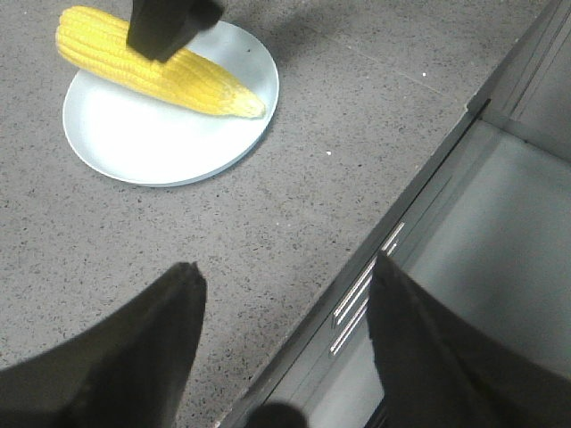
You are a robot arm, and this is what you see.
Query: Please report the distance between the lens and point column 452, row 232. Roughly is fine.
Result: 121 centimeters.
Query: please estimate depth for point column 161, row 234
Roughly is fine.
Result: 33 centimeters.
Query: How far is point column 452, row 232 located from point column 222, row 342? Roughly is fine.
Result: 105 centimeters.
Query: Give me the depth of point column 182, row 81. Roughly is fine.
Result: 35 centimeters.
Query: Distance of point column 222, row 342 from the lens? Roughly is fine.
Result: 29 centimeters.
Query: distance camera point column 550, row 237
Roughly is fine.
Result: 119 centimeters.
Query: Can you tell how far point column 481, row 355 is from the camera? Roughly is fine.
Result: 8 centimeters.
